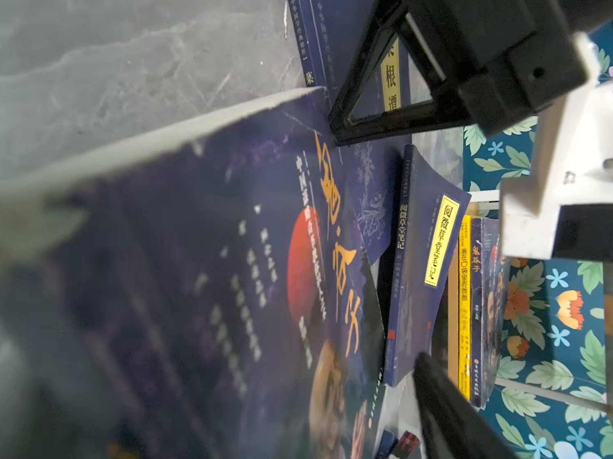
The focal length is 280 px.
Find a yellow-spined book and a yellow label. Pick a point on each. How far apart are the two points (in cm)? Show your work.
Yellow-spined book: at (464, 244), depth ≈ 34.0 cm
Yellow label: at (444, 222), depth ≈ 29.2 cm
Offset across the image ≈ 5.2 cm
Depth offset = 34.0 - 29.2 = 4.8 cm
Total distance = √(offset across the image² + depth offset²) = √(5.2² + 4.8²) = 7.1 cm
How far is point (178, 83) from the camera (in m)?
0.101
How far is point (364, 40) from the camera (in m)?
0.124
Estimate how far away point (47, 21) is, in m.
0.072
